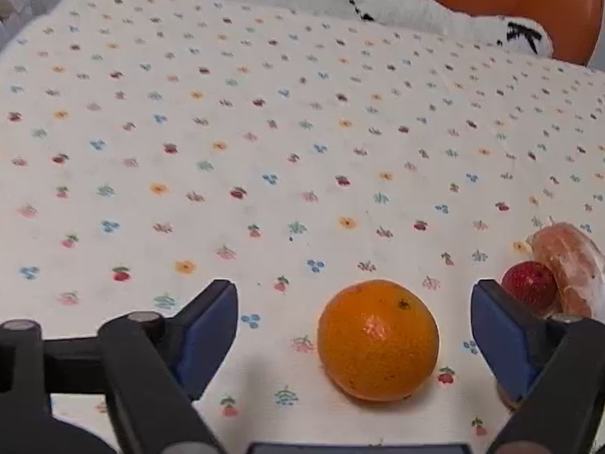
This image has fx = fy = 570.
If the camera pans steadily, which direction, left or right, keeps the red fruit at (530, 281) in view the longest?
right
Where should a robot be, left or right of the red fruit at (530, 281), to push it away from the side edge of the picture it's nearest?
right
